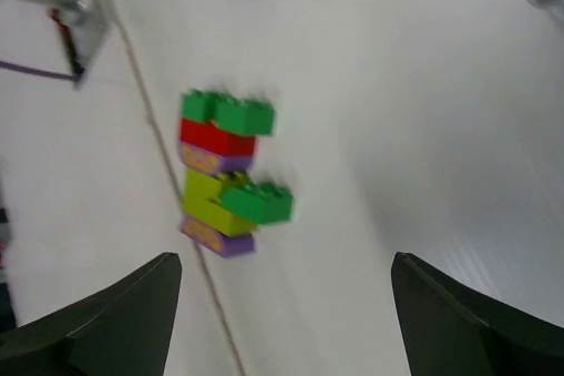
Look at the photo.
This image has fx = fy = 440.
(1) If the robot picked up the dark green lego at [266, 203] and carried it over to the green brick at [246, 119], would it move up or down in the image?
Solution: up
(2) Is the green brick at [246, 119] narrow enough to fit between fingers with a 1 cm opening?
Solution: no
